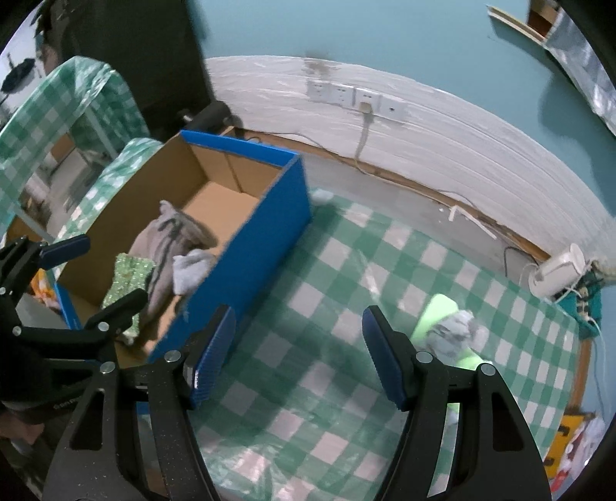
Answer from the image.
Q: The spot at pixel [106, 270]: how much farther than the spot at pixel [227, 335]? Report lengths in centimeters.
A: 17.7
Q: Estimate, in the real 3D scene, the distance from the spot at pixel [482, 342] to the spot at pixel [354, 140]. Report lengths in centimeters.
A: 77.2
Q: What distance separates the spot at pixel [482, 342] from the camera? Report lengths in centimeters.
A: 23.4
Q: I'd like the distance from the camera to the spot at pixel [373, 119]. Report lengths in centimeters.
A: 68.3
